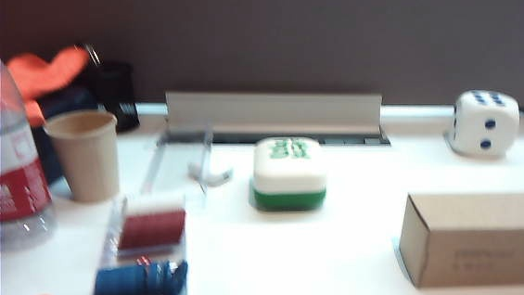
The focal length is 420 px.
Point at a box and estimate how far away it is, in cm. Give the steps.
Position in the image: (496, 237)
Opposite edges: (495, 193), (497, 284)
Size in pixels = sqrt((497 - 495)^2 + (284 - 193)^2) = 91 px
True size ≈ 8.7 cm
Distance = focal length * true size / size in pixels = 420 * 8.7 / 91 = 40.2 cm
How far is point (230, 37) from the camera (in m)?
0.697
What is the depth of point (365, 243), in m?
0.448
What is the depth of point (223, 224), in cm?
47.0
